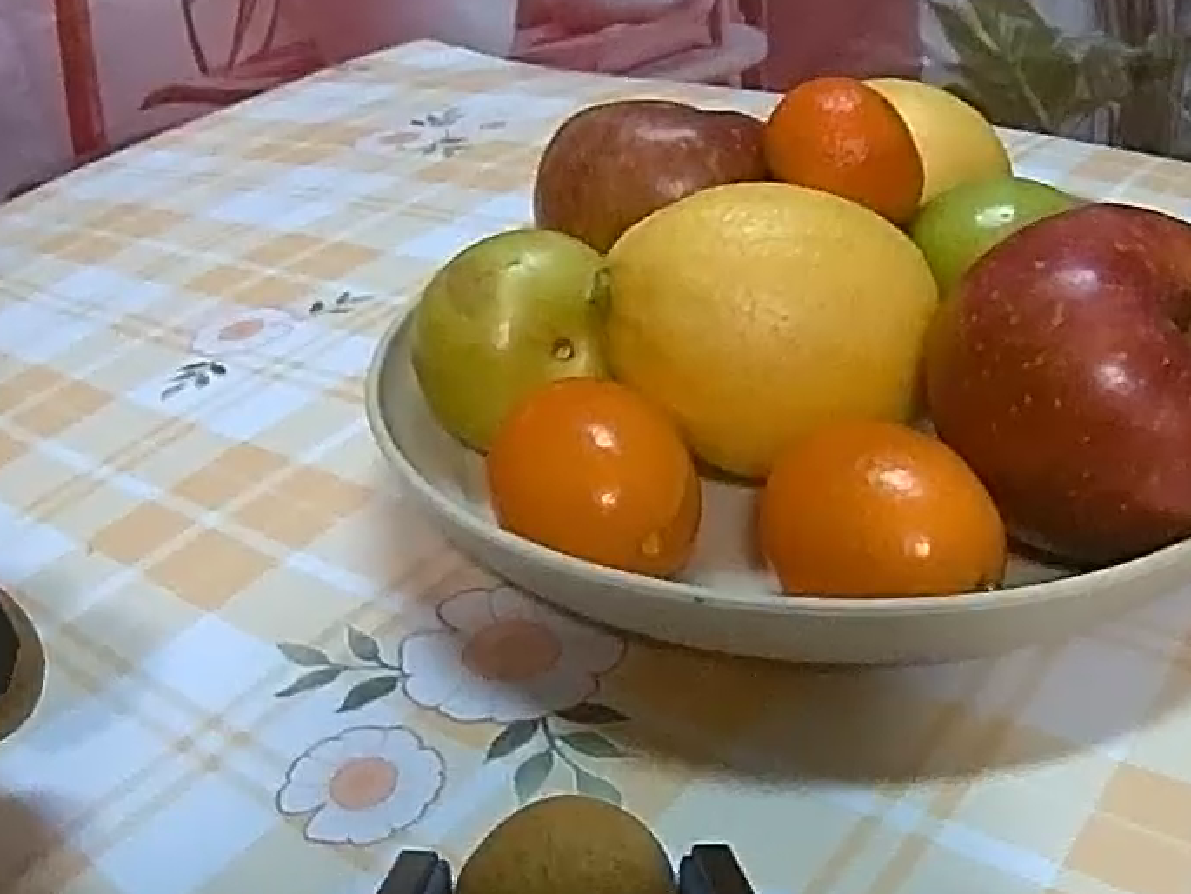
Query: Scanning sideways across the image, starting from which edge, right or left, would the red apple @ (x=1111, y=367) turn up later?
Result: left
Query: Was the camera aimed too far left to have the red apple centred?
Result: yes
